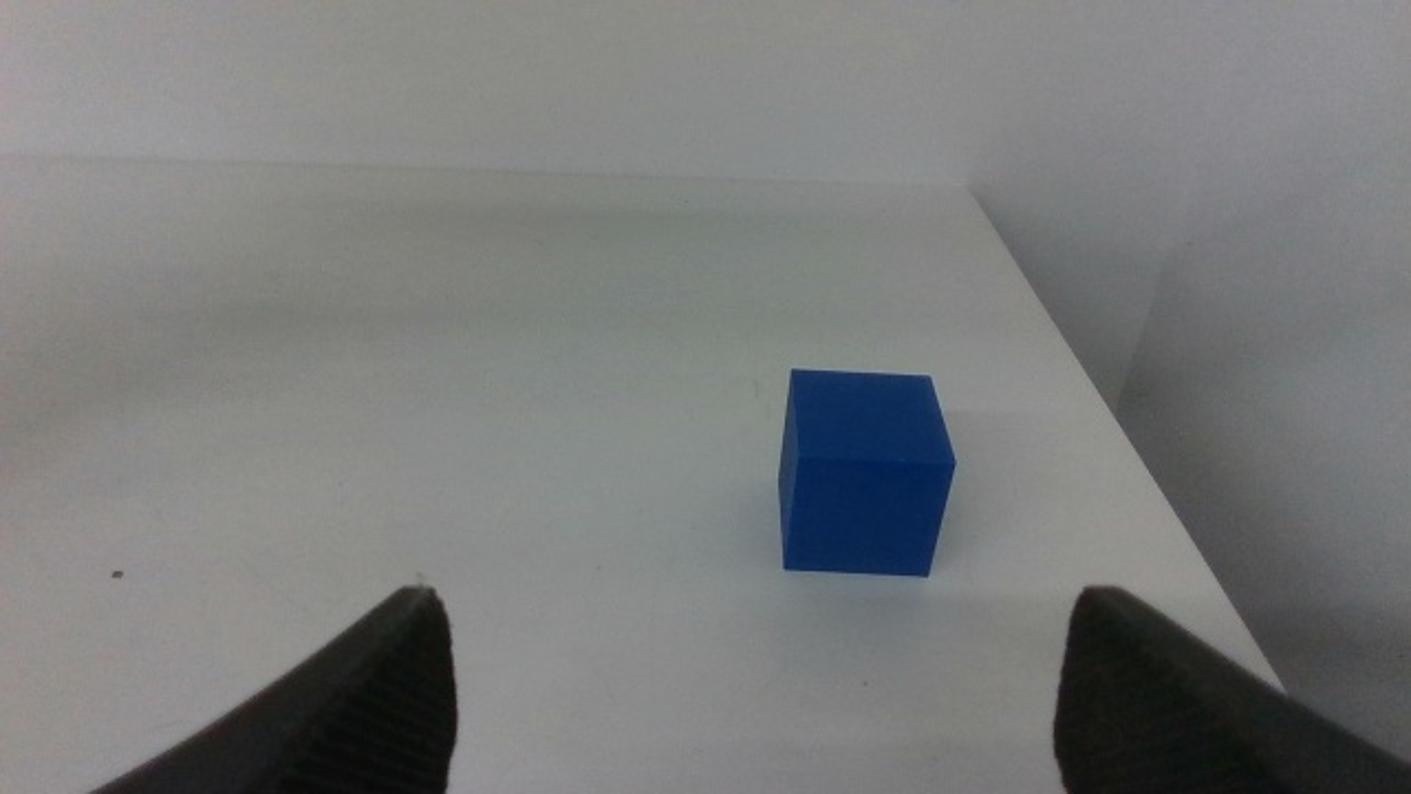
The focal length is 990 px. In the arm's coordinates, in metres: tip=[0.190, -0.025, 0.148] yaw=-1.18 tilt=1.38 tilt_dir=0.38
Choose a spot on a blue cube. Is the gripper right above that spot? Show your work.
Blue cube: at (867, 468)
Spot straight below the gripper: below the picture
Gap right in the picture ≈ 0.048 m
Gap up in the picture ≈ 0.167 m
Picture right, in the arm's axes = (cos(yaw), sin(yaw)) = (cos(-1.18), sin(-1.18)) = (0.381, -0.925)
Picture up, in the arm's axes = (-sin(yaw), cos(yaw)) = (0.925, 0.381)
Move = gap right × picture right + gap up × picture up = 0.048 × (0.381, -0.925) + 0.167 × (0.925, 0.381) = (0.173, 0.019) m
Target = tip + move = (0.190, -0.025) + (0.173, 0.019) = (0.363, -0.006) m
Distance to move = √(0.173² + 0.019²) = 0.174 m
Lined up (within 0.02 m)? 0.174 ≥ 0.02, so no
